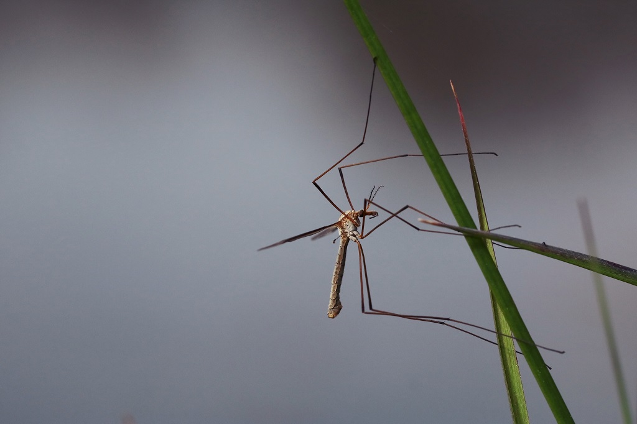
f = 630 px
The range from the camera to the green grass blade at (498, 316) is 10 cm.
